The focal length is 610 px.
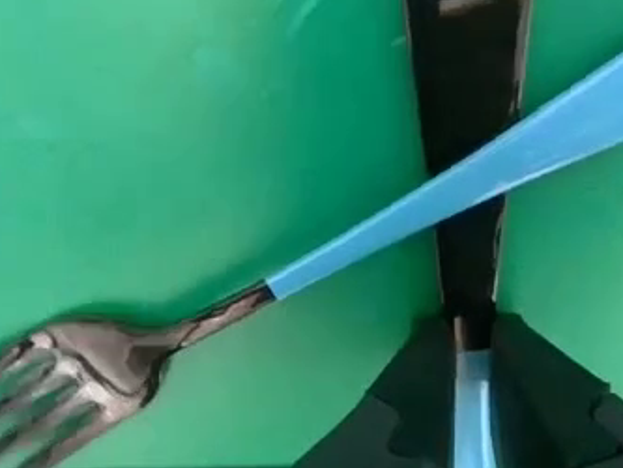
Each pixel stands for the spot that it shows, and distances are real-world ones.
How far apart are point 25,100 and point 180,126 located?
0.022 meters

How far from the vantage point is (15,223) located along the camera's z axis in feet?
0.341

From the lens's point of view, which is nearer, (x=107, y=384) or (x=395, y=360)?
(x=395, y=360)

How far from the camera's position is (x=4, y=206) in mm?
103

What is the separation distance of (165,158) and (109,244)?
0.058ft

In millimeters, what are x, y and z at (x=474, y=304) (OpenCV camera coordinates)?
(28, 12, 103)

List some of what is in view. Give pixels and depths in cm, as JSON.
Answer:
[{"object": "dark-headed utensil", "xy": [466, 77], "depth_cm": 9.0}]

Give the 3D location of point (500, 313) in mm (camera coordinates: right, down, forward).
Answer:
(33, 14, 102)

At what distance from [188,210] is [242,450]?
0.049 m

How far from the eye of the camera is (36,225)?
0.104m

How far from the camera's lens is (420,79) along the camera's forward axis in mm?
91

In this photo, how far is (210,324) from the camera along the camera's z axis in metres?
0.109

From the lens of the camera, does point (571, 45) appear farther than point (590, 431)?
Yes

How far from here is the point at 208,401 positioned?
116 mm

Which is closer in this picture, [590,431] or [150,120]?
[590,431]

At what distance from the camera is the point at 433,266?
0.342 feet

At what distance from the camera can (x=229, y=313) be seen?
0.355 ft

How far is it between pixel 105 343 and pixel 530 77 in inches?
3.28
